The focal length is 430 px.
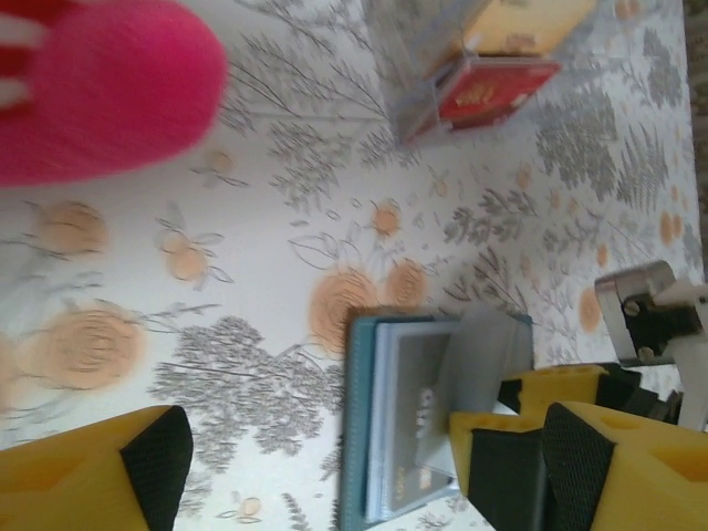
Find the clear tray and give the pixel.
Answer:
(404, 105)

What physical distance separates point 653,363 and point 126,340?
20.7 centimetres

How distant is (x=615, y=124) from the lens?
1.358 feet

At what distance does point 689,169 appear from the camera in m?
0.559

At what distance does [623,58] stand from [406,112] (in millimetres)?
344

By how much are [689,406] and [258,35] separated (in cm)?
24.0

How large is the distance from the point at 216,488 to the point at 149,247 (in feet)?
0.317

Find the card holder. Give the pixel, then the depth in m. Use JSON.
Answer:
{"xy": [382, 420], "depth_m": 0.207}

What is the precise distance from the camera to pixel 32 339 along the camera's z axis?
0.437 ft

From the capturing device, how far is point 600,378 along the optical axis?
0.756ft

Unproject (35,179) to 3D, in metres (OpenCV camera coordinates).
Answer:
(-0.084, -0.023, 0.111)

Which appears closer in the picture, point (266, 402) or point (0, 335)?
point (0, 335)

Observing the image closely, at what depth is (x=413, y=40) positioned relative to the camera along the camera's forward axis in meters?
0.242

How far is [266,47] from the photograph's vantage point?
186 mm

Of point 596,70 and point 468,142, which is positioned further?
point 596,70

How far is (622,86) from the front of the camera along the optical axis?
42.8cm

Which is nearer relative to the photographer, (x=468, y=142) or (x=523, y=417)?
(x=523, y=417)

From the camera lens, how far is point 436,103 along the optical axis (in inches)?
8.12

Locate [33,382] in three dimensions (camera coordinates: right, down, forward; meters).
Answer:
(-0.101, 0.036, 0.133)
